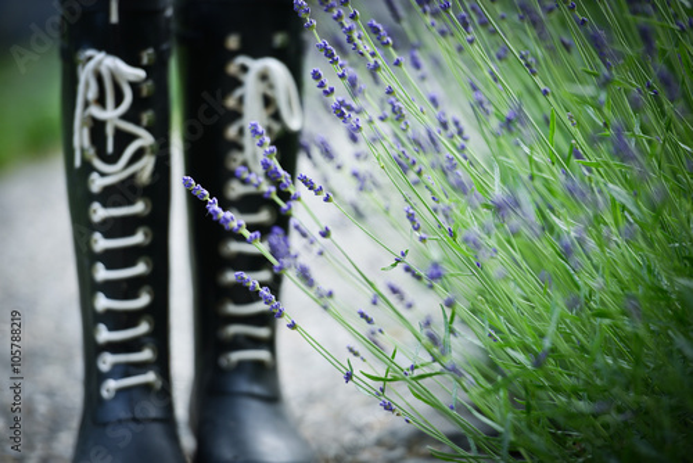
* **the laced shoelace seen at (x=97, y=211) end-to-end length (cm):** 28.0
